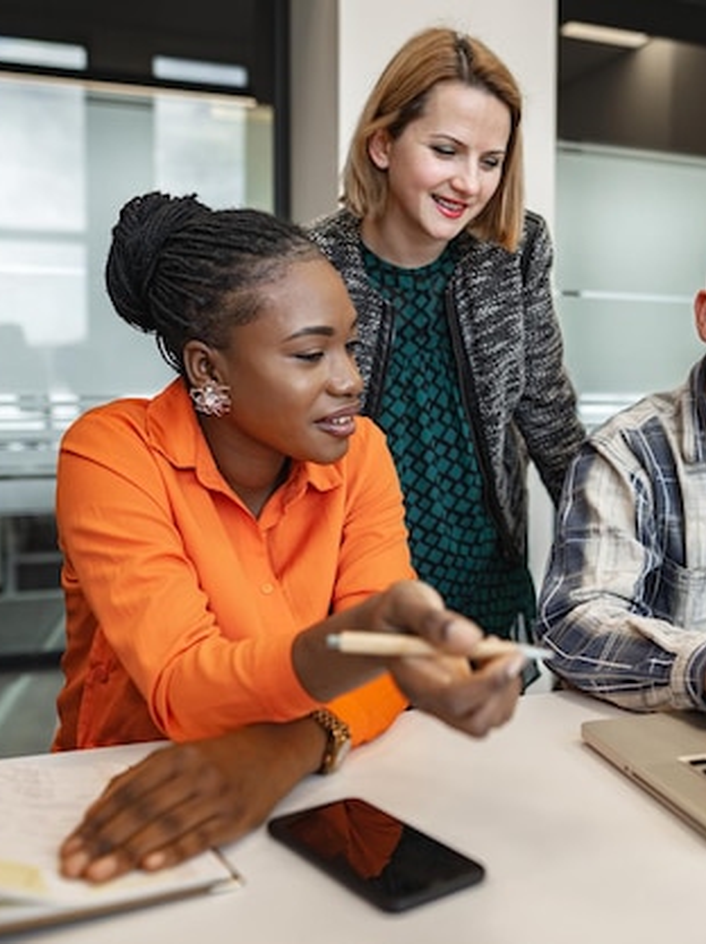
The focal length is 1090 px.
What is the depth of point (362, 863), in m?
0.87
